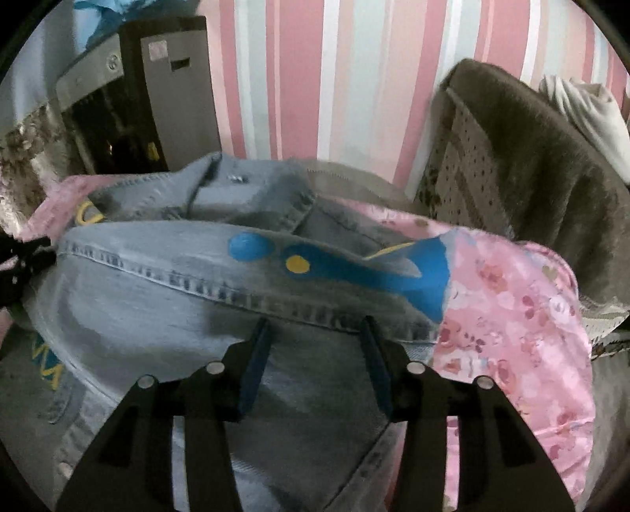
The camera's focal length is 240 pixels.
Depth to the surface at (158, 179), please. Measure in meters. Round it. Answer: About 0.24 meters.
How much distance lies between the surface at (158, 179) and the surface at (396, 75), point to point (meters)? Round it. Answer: Estimated: 0.56 meters.
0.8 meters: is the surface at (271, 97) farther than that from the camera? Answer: No.
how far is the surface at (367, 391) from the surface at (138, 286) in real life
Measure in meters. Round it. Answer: ~0.15 meters
